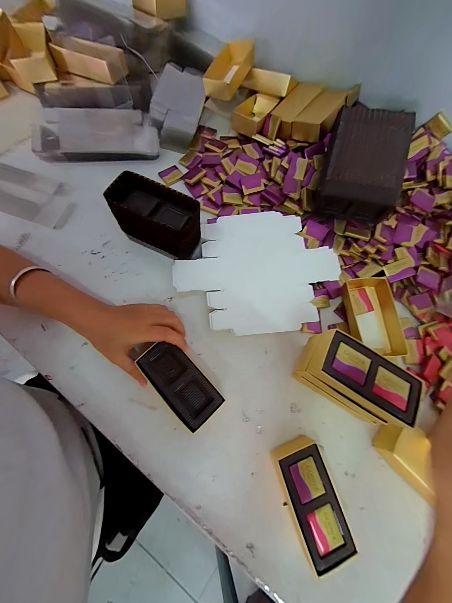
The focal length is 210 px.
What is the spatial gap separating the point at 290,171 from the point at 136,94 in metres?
0.333

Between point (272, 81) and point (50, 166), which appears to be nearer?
point (50, 166)

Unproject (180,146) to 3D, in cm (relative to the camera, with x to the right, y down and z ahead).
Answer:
(-9.1, -30.9, 41.8)

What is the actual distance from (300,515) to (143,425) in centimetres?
21.3

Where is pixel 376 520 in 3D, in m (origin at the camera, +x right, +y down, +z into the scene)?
(0.192, 0.279, 0.273)

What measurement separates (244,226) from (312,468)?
345mm

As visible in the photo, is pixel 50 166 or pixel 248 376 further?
pixel 50 166

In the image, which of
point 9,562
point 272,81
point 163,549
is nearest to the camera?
point 9,562

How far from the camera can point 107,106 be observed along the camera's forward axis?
0.383 metres

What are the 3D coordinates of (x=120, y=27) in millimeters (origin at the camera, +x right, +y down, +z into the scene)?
(-195, -503, 384)

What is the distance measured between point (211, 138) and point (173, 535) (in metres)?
1.326

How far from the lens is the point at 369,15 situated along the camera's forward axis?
0.502 m

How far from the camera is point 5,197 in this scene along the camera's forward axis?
0.354 m

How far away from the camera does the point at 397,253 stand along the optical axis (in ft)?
1.183

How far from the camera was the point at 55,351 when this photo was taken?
0.949 ft

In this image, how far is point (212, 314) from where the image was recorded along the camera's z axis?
1.005ft

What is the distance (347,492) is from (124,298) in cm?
40.6

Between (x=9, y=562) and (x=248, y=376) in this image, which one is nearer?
(x=9, y=562)

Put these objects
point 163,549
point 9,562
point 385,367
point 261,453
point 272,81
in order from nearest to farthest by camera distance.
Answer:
point 9,562
point 385,367
point 261,453
point 272,81
point 163,549

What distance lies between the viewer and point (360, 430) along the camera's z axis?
303 mm

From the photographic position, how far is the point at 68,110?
1.221 feet

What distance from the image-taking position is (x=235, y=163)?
0.394 meters

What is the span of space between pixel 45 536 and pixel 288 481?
9.25 inches
